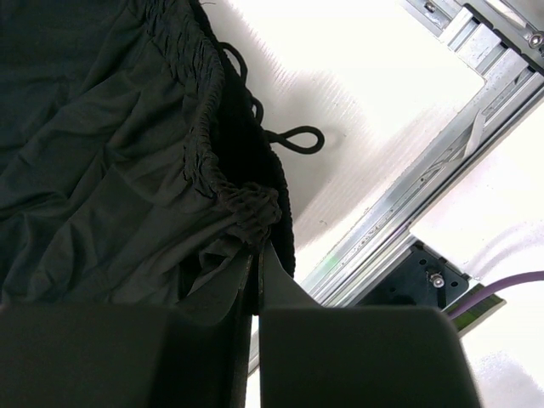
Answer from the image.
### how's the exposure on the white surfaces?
they're very bright and washed out in places.

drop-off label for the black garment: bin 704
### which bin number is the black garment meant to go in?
bin 704

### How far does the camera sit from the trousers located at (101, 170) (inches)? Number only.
11.7

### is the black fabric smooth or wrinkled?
wrinkled and bunched up

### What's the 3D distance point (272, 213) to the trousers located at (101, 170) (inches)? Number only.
8.4

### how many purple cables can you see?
just one

